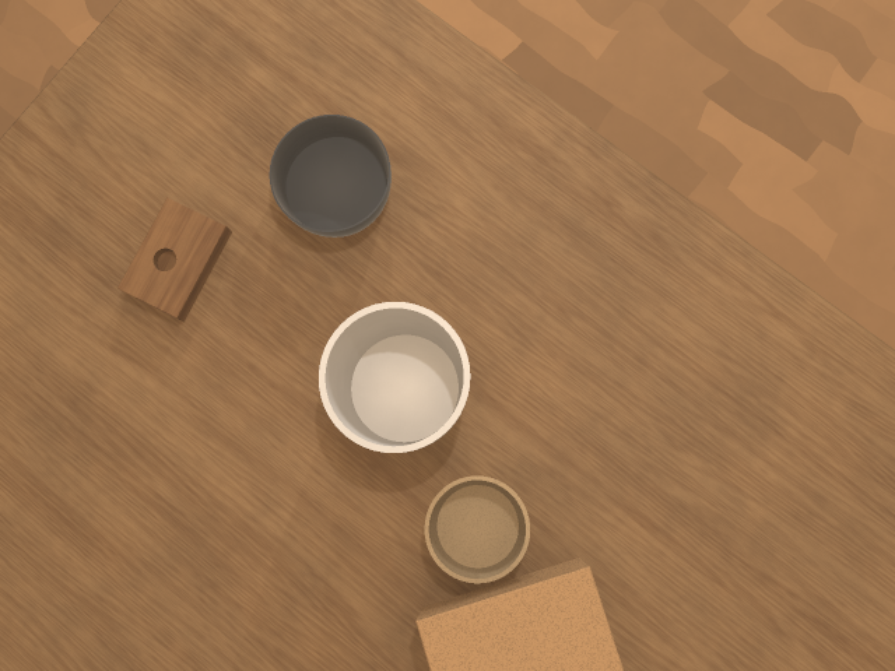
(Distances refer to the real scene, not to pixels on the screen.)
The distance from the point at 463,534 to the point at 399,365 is 13cm.
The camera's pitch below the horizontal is 81 degrees.
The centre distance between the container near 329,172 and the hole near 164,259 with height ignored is 14cm.
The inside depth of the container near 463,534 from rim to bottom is 4cm.
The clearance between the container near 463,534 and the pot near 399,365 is 3cm.
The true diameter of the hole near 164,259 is 2cm.
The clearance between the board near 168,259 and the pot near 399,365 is 13cm.
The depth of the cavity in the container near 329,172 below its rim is 3cm.
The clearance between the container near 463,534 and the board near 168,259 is 23cm.
